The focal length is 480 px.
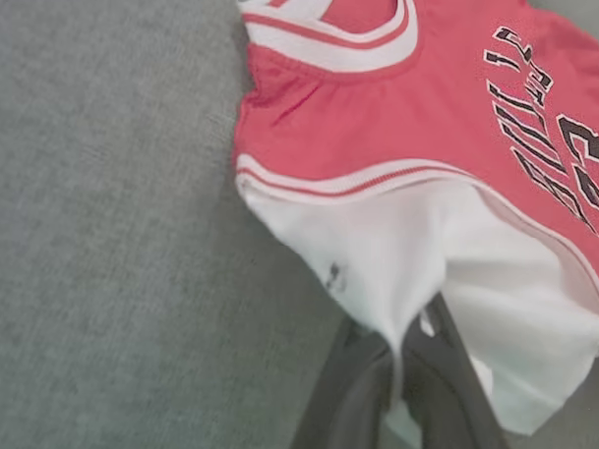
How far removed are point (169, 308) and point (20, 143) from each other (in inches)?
2.27

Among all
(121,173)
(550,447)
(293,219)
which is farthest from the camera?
(550,447)

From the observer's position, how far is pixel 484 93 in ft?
0.847

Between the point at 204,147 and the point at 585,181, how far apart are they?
0.805 ft

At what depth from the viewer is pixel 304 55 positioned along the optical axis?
0.192 m

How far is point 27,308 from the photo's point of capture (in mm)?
131

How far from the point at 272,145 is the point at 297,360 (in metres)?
0.073

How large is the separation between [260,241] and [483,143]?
0.130 metres

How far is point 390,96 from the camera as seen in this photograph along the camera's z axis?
21.0 cm

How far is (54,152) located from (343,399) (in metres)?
0.111

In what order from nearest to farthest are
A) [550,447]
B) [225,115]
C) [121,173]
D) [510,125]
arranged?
[121,173]
[225,115]
[550,447]
[510,125]

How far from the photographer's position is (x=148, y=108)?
16.0 cm

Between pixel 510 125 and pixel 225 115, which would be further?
pixel 510 125

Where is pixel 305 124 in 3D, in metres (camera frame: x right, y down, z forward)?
(0.003, -0.037, 0.182)

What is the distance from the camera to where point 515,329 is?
0.425ft

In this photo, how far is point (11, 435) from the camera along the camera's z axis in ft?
0.403

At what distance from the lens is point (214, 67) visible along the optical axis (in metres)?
0.178

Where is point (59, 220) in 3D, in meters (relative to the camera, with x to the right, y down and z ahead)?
(-0.062, -0.001, 0.139)

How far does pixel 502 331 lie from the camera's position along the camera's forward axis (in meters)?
0.129

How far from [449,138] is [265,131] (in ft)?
0.296

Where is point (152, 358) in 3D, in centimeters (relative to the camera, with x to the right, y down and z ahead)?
(-3.9, 3.7, 14.1)

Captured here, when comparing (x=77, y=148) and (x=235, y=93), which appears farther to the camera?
(x=235, y=93)

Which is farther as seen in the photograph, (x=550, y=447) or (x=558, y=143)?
(x=558, y=143)
